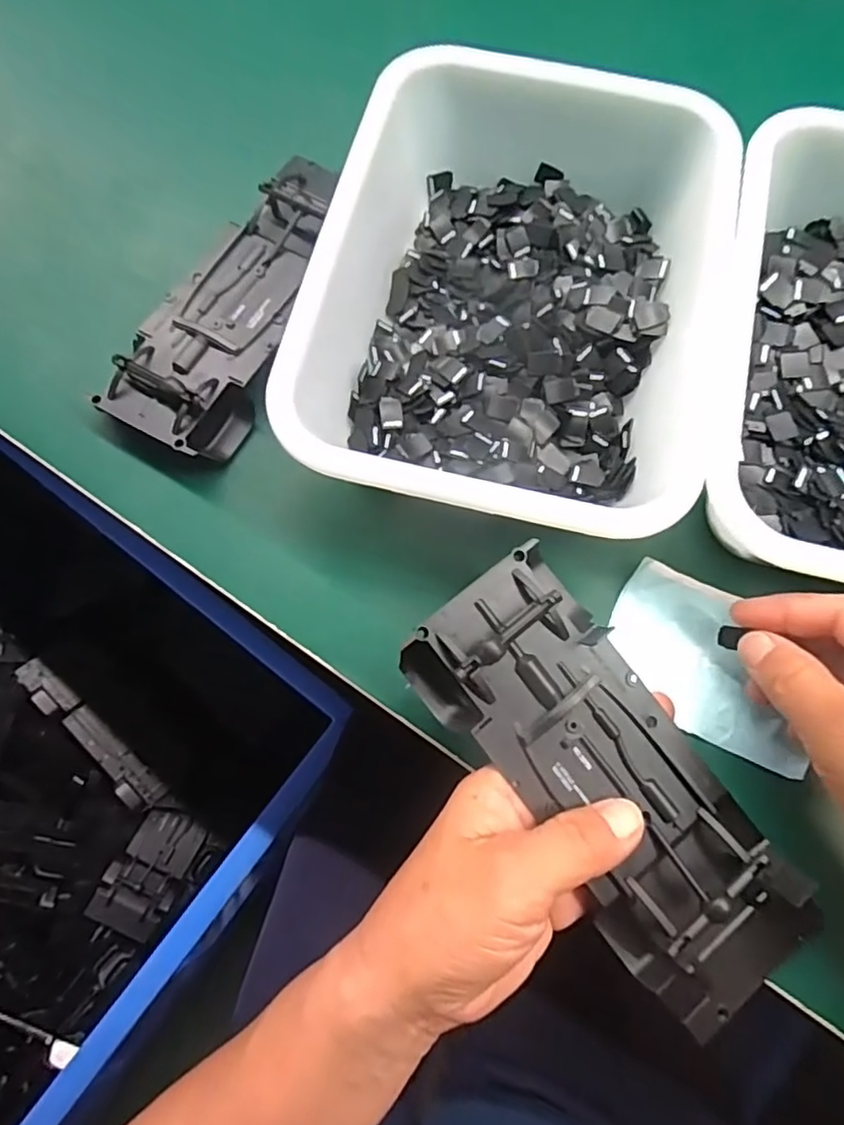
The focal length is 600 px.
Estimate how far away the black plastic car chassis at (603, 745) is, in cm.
24.0
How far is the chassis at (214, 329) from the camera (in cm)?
32.4
